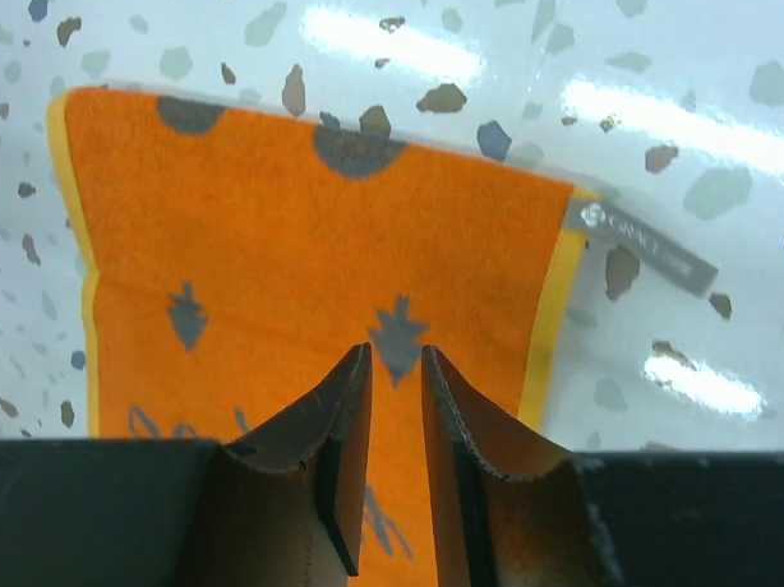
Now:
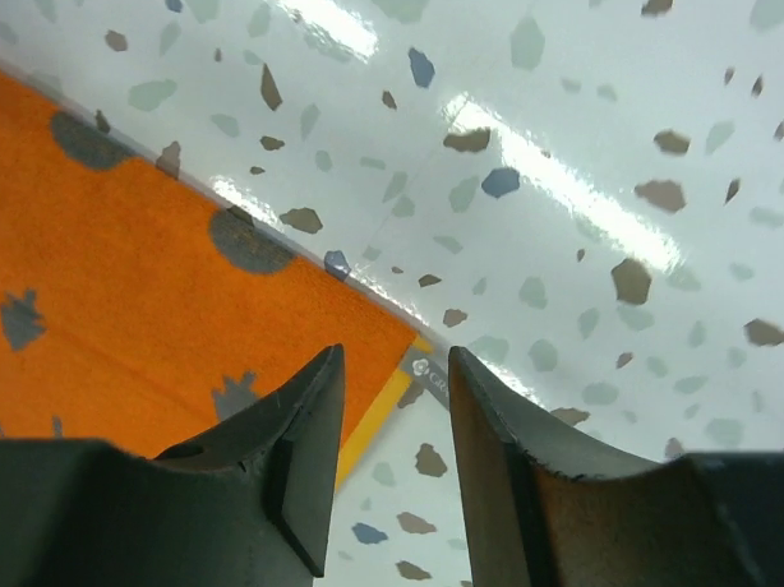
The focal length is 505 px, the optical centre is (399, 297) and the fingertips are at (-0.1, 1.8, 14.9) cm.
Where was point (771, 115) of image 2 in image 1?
out of view
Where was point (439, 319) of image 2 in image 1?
[640, 166]
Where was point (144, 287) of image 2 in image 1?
[276, 240]
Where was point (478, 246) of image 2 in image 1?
[674, 50]
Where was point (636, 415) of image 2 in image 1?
out of view
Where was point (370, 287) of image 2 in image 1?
[541, 153]
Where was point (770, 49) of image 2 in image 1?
out of view
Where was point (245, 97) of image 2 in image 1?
out of view
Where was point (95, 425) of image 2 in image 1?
[270, 407]
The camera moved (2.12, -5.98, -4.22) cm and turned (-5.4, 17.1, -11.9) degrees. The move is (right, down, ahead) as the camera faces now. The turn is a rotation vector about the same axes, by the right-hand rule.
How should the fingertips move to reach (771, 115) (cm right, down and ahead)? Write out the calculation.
Same point in image 1: out of view, so can't triangulate
Depth by eye ≈ 19.2 cm
Right of the camera ≈ 14.4 cm
Down from the camera ≈ -7.0 cm
Offset = (right, down, depth) - fingertips = (14.4, -7.0, 19.2) - (-0.1, 1.8, 14.9) = (14.5, -8.8, 4.3) cm
Between the fingers? no
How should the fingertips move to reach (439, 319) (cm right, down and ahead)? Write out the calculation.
Same point in image 1: (640, 166)
Lens distortion: small
Corrected for the turn = (640, 166) rotated by (5.4, -17.1, 11.9) degrees = (502, 164)
Disparity in y = 164 - 319 = -155 px
Pixels from centre = 164 - 297 = -133 px
Depth = (focal length · move down - pixels from centre · move ahead) / disparity = (505 · (-5.98) - (-133) · (-4.22)) / (-155) = (-3019.9 - 561.26) / (-155) = -3581.16 / (-155) = 23.1 cm
Right of the camera = (x - centre x) · depth / focal length = (439 - 399) · 23.1 / 505 = 1.8 cm
Down from the camera = (y - centre y) · depth / focal length = (319 - 297) · 23.1 / 505 = 1.0 cm
Offset = (right, down, depth) - fingertips = (1.8, 1.0, 23.1) - (-0.1, 1.8, 14.9) = (1.9, -0.8, 8.2) cm
Between the fingers? no
